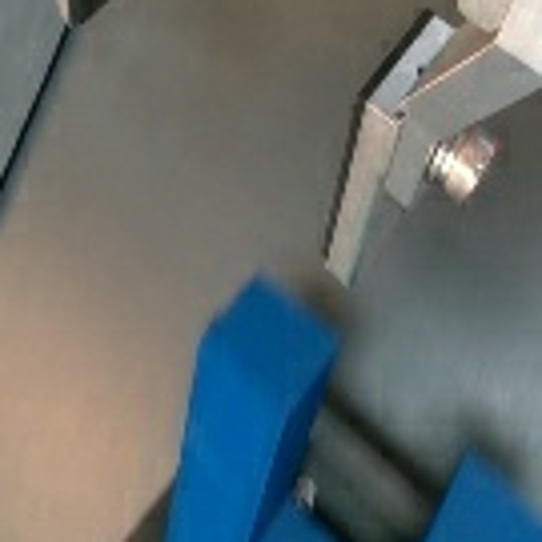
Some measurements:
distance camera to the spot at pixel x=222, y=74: 0.286 m
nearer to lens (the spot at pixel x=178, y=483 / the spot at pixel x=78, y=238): the spot at pixel x=178, y=483
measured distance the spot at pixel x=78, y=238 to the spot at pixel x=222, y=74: 0.094 m
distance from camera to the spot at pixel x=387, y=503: 0.207 m
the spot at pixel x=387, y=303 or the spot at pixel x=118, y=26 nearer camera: the spot at pixel x=387, y=303
